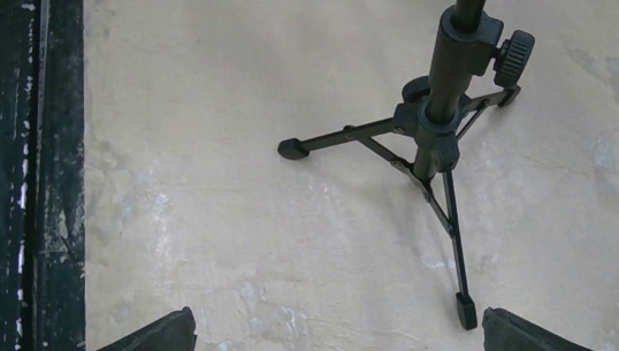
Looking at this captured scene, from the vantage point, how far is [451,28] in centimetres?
18.6

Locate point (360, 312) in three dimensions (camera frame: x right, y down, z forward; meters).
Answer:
(0.032, 0.085, 0.306)

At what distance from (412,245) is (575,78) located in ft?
0.581

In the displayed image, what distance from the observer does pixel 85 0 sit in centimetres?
43.0

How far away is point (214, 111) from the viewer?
14.75 inches

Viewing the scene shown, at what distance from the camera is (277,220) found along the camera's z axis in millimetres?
335

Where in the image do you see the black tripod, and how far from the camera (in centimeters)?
[436,126], 24.4 centimeters

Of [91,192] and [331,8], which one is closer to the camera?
[91,192]

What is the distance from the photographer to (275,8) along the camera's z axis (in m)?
0.407

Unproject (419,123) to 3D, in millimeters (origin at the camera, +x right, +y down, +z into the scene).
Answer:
(56, -26, 251)

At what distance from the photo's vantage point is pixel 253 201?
13.50 inches

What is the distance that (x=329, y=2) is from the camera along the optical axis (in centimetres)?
40.4

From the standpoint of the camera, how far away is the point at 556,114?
0.345m

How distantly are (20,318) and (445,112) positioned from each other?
0.958 feet

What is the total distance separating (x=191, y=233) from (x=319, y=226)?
0.086 m

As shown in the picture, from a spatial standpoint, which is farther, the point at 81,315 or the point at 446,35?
the point at 81,315

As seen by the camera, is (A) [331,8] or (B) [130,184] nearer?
(B) [130,184]

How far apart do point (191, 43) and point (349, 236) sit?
200 millimetres
